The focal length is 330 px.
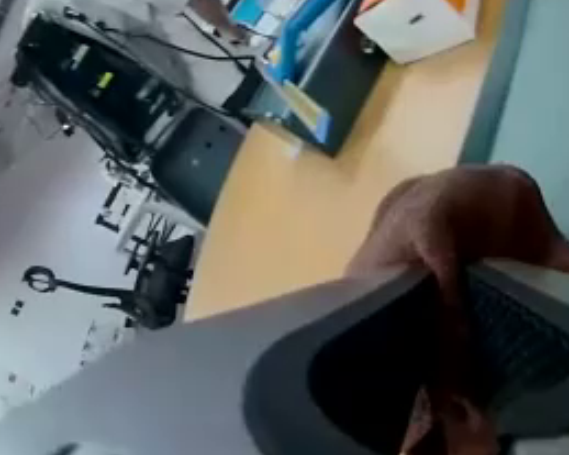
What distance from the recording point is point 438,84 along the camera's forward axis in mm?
236

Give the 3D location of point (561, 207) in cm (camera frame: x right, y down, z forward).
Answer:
(13.4, 0.0, 13.5)

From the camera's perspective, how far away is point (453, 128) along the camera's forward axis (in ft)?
0.694

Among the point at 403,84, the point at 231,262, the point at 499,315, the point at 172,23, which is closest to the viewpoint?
the point at 499,315

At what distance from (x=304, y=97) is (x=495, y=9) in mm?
180

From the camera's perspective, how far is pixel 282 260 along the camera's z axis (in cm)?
35.2

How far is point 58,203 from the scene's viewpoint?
379.9 cm

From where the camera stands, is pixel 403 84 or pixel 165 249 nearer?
pixel 403 84

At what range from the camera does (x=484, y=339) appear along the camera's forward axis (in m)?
0.099

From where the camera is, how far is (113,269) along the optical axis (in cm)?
407.0

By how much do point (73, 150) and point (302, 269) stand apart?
433.0cm

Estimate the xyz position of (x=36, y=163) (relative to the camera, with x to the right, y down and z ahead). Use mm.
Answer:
(-3071, -561, 3656)

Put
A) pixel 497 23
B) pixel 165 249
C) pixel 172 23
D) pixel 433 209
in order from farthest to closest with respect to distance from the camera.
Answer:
pixel 165 249
pixel 172 23
pixel 497 23
pixel 433 209

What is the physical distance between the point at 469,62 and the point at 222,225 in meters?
0.433

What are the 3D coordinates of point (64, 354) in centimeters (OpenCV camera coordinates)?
(-232.8, 150.8, 346.8)

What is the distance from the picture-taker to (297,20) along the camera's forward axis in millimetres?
304

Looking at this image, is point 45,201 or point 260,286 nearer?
point 260,286

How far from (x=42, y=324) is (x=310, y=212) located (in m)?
4.307

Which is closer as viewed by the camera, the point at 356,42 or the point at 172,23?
the point at 356,42

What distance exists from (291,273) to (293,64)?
211mm

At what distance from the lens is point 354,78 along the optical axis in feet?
0.998

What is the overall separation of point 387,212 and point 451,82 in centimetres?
17.1

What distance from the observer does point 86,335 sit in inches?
149.34
